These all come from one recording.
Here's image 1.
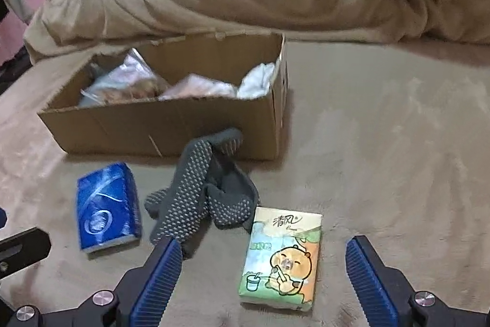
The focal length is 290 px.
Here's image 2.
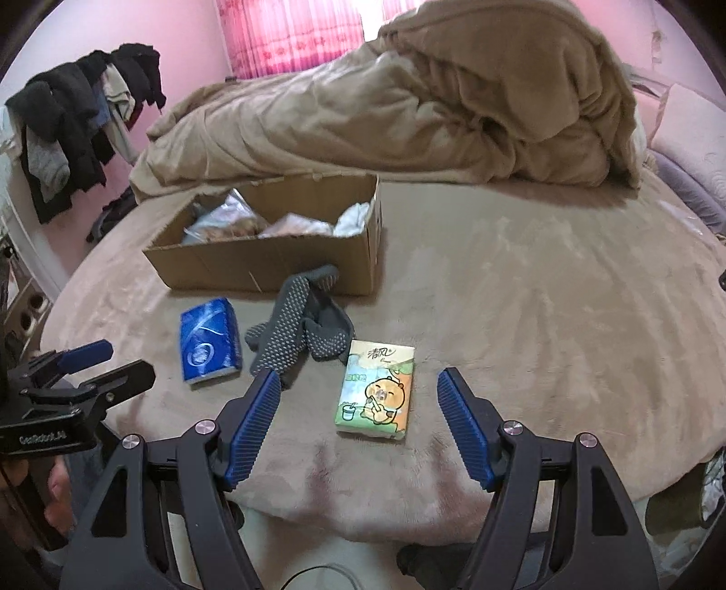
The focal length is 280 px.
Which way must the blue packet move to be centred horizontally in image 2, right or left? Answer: Right
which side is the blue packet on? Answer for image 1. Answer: Left
